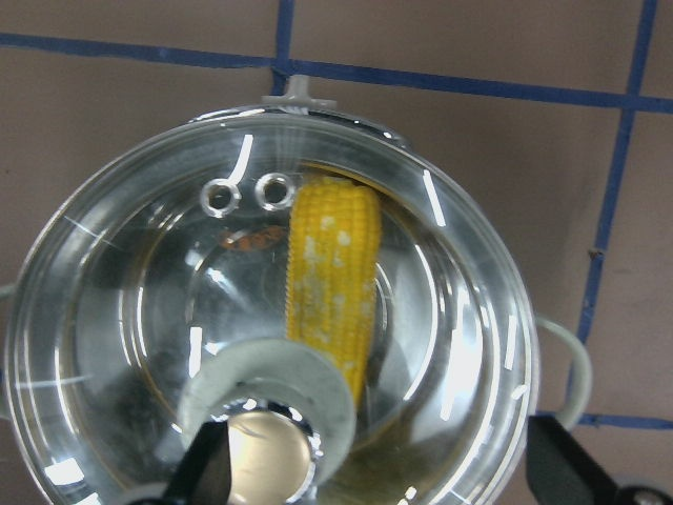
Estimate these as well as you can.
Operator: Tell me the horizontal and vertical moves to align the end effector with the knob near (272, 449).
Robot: 34mm to the left and 10mm down should do it.
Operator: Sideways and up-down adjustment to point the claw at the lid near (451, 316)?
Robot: Needs 54mm to the right and 7mm up to point at the lid near (451, 316).
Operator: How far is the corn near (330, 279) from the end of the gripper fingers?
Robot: Close to 108mm.
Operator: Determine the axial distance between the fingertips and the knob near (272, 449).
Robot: It's 5mm.
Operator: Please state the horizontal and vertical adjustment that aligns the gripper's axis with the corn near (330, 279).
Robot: The sideways and vertical offset from the gripper's axis to the corn near (330, 279) is 16mm to the left and 33mm up.
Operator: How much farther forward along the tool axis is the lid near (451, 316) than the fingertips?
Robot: I'd say 127mm.
